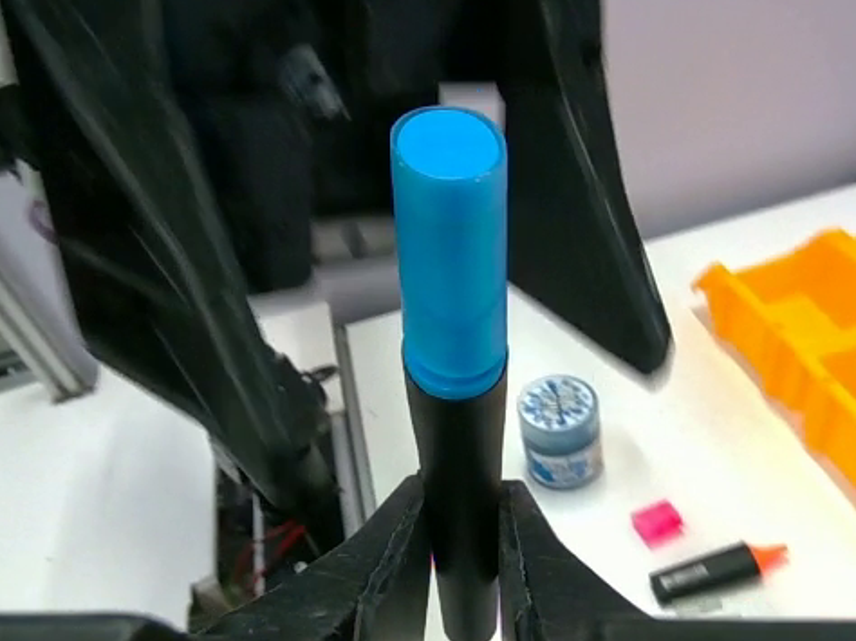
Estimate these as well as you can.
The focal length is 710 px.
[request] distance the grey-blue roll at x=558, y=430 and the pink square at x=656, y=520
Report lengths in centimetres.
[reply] Approximately 10.1 centimetres.
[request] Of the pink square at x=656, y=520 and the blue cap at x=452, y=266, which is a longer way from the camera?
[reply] The pink square.
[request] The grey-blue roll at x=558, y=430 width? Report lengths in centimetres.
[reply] Approximately 6.3 centimetres.
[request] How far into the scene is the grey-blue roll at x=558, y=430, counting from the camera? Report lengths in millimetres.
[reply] Approximately 544 millimetres.
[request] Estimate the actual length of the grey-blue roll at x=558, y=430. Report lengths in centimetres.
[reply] Approximately 9.4 centimetres.
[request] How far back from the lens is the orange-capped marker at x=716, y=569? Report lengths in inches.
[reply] Approximately 19.5 inches.
